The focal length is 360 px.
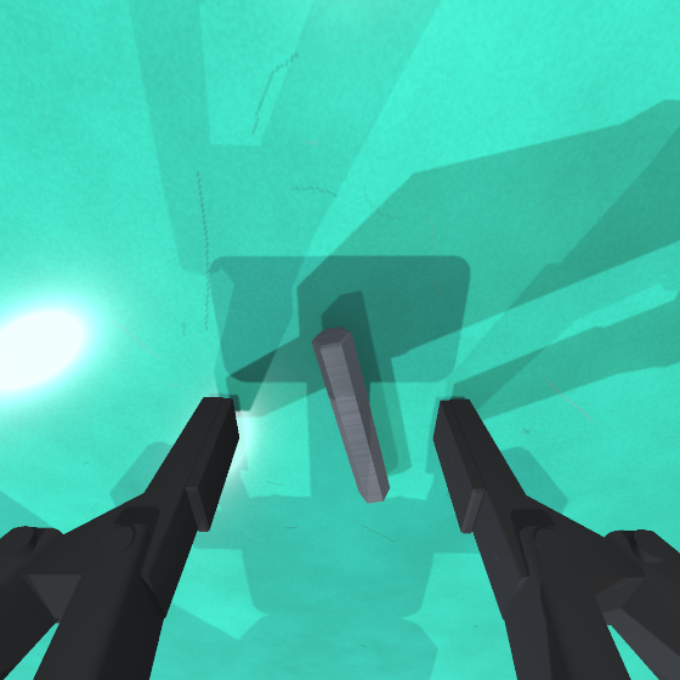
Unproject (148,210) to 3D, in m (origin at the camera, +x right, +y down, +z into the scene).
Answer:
(-0.037, -0.025, 0.071)

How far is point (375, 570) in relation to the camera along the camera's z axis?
13.5cm

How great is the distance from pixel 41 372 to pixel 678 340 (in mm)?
153

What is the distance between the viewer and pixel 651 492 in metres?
0.110

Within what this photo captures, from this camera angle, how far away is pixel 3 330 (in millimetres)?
85

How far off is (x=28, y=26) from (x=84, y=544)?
0.268 feet

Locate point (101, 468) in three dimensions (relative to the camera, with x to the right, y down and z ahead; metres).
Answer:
(-0.071, 0.038, 0.109)

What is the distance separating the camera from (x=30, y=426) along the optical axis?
0.331ft

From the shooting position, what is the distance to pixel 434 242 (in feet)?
0.240

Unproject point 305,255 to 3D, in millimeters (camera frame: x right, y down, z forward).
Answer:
(-7, -17, 75)

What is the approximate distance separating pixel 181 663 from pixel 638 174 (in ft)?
0.852

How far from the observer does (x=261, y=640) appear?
0.166 metres

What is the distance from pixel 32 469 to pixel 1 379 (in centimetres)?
3.4

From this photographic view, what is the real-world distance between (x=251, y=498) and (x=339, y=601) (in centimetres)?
7.0

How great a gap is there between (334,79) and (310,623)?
0.192 m

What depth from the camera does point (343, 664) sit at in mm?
178

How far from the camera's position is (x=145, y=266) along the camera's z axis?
77 millimetres

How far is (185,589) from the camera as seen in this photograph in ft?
0.474
